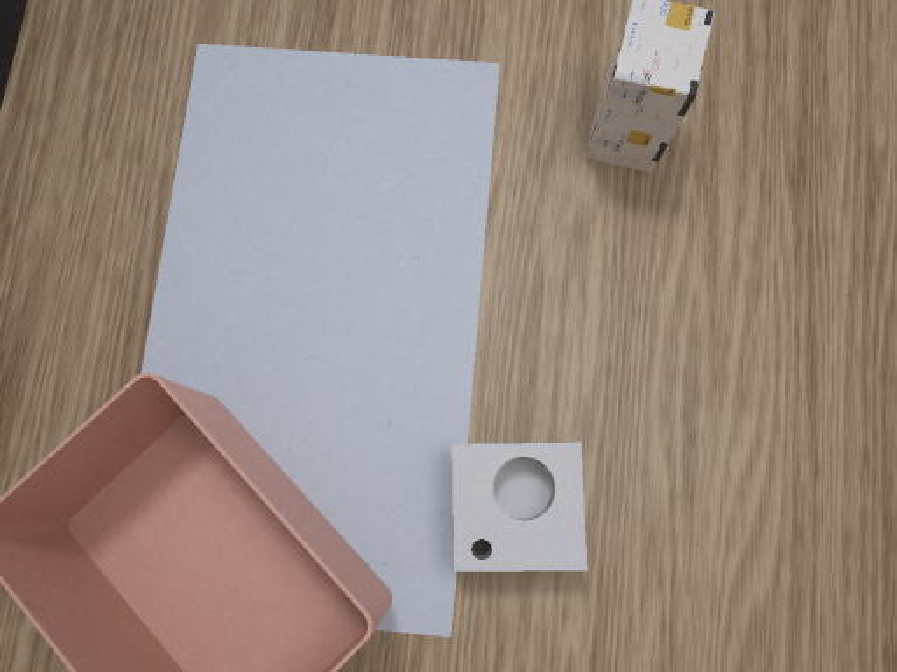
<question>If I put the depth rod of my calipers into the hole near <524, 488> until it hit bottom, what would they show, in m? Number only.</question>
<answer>0.02</answer>
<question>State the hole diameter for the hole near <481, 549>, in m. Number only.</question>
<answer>0.01</answer>
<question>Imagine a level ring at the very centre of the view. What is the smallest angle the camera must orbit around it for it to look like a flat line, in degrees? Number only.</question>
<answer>78</answer>
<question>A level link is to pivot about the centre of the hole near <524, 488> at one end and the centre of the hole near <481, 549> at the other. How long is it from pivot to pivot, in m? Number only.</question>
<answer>0.04</answer>
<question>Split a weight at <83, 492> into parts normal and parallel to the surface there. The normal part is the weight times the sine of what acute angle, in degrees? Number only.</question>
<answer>1</answer>
